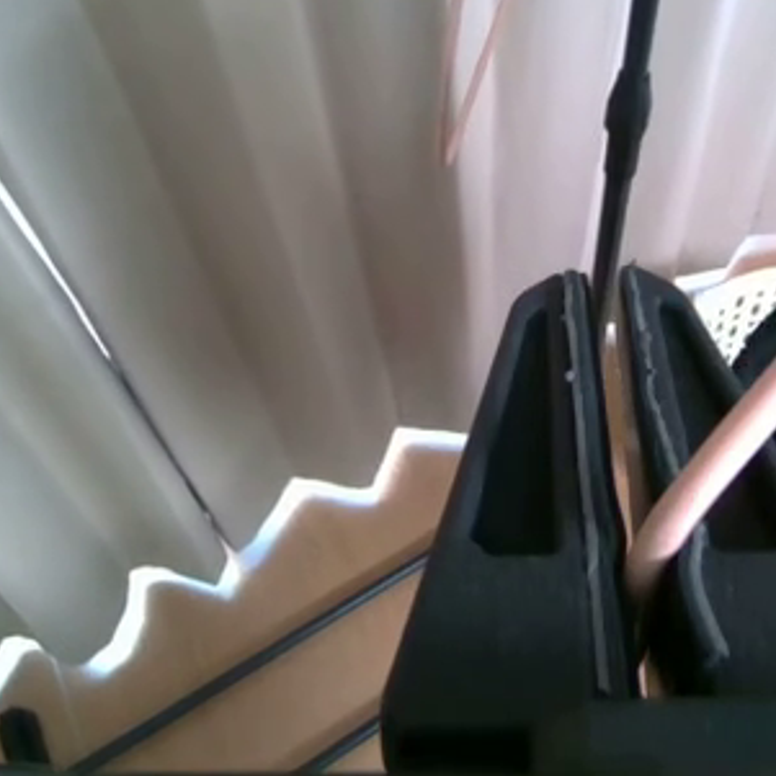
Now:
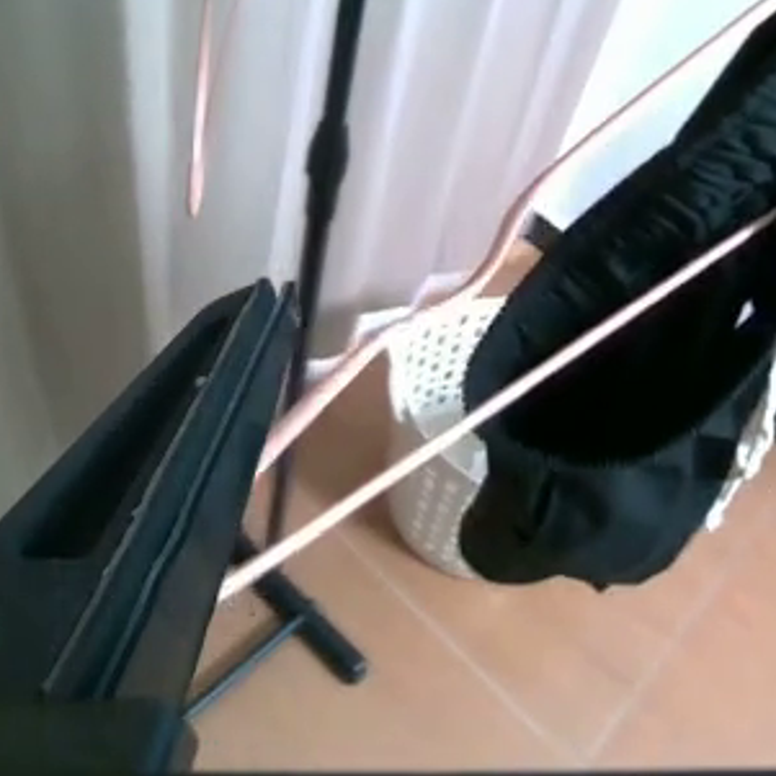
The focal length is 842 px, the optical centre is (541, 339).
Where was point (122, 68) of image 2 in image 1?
[442, 34]
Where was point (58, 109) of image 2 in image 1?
[385, 78]
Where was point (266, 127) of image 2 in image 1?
[580, 87]
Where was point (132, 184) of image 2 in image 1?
[452, 148]
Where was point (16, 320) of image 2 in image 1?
[353, 277]
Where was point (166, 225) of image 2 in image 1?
[483, 188]
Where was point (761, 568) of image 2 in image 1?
out of view
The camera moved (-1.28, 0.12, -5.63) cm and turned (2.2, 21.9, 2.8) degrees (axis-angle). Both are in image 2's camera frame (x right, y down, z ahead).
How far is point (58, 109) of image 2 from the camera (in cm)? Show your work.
Same point in image 1: (385, 78)
Lens distortion: too large to triangulate
Depth ≈ 75.1 cm
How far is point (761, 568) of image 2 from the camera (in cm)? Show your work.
Same point in image 1: out of view, so can't triangulate
Depth ≈ 161.2 cm
